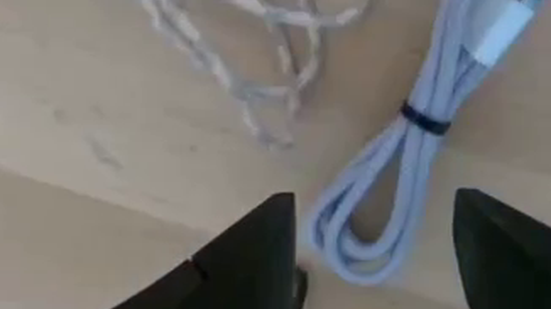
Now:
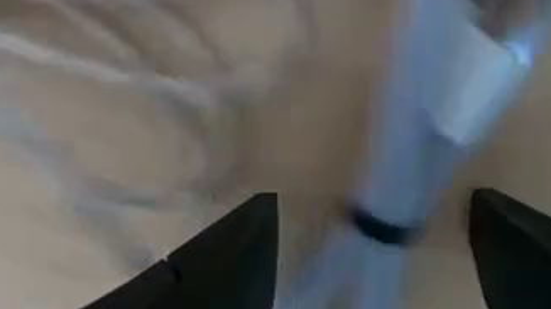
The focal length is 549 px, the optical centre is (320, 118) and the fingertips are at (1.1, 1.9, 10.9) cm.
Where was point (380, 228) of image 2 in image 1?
[422, 119]
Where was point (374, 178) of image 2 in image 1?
[421, 85]
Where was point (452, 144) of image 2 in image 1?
[481, 65]
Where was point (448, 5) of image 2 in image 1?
out of view
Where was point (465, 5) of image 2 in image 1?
out of view
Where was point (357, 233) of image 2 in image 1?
[407, 120]
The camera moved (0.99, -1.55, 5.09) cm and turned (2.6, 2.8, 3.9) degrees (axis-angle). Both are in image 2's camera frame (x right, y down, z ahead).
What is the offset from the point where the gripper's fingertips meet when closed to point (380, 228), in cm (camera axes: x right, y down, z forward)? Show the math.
Same point in image 1: (422, 119)
Lens distortion: small
Without the rotation = (422, 119) rotated by (-2.6, -2.8, -3.9) degrees = (395, 138)
Shift in y = 138 - 228 = -90 px
Pixels from centre = 138 - 118 = 20 px
Depth = (focal length · move down - pixels from centre · move ahead) / shift = (549 · (-1.55) - 20 · 5.09) / (-90) = (-850.95 - 101.8) / (-90) = -952.75 / (-90) = 10.6 cm
Right of the camera = (x - centre x) · depth / focal length = (380 - 320) · 10.6 / 549 = 1.2 cm
Down from the camera = (y - centre y) · depth / focal length = (228 - 118) · 10.6 / 549 = 2.1 cm
Offset = (right, down, depth) - fingertips = (1.2, 2.1, 10.6) - (1.1, 1.9, 10.9) = (0.1, 0.2, -0.3) cm
Between the fingers? yes
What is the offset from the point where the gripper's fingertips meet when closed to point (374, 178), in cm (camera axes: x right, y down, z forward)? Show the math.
Same point in image 1: (421, 85)
Lens distortion: small
Without the rotation = (421, 85) rotated by (-2.6, -2.8, -3.9) degrees = (392, 104)
Shift in y = 104 - 178 = -74 px
Pixels from centre = 104 - 118 = -14 px
Depth = (focal length · move down - pixels from centre · move ahead) / shift = (549 · (-1.55) - (-14) · 5.09) / (-74) = (-850.95 - (-71.26)) / (-74) = -779.69 / (-74) = 10.5 cm
Right of the camera = (x - centre x) · depth / focal length = (374 - 320) · 10.5 / 549 = 1.0 cm
Down from the camera = (y - centre y) · depth / focal length = (178 - 118) · 10.5 / 549 = 1.1 cm
Offset = (right, down, depth) - fingertips = (1.0, 1.1, 10.5) - (1.1, 1.9, 10.9) = (-0.1, -0.8, -0.4) cm
Between the fingers? yes
